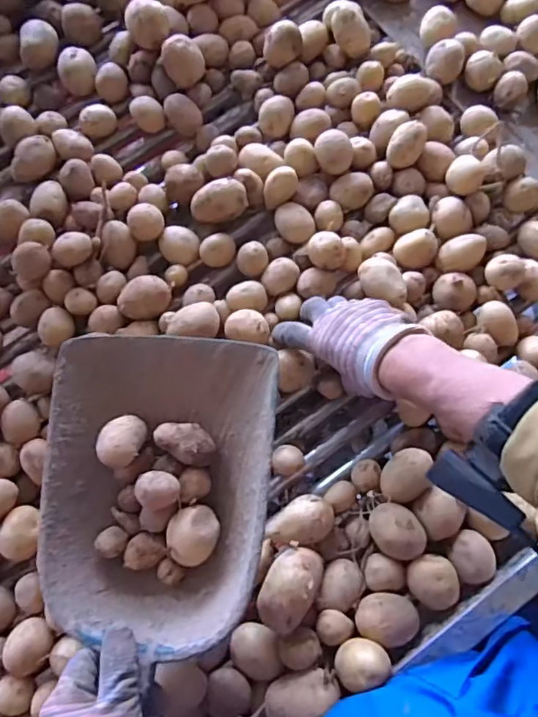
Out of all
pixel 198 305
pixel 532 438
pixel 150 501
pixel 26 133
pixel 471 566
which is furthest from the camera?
pixel 26 133

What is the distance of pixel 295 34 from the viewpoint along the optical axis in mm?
621

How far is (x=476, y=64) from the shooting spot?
2.060 ft

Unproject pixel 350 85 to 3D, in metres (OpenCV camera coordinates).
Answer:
(0.092, -0.306, 0.627)

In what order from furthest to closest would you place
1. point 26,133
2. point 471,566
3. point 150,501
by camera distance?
point 26,133 → point 471,566 → point 150,501

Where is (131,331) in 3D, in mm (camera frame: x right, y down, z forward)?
(-140, -28, 570)

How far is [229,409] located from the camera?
18.13 inches

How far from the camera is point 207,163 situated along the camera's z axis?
612 millimetres

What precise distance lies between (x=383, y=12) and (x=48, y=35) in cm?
40.1

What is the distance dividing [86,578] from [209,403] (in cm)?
17.3

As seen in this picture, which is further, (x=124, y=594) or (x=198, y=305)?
(x=198, y=305)

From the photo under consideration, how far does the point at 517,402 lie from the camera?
379mm

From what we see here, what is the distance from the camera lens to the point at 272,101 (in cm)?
62.0

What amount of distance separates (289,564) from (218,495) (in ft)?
0.285

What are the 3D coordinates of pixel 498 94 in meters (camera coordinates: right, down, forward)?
(0.257, -0.296, 0.628)

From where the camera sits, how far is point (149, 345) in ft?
1.513

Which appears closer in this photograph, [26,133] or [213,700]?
[213,700]

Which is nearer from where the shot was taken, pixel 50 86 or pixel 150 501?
pixel 150 501

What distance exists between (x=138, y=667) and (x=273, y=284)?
1.190ft

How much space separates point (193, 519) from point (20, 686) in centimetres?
22.6

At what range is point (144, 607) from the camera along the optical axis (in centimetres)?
45.7

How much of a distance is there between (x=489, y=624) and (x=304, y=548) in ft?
0.543

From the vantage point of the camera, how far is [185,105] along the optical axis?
2.082 ft
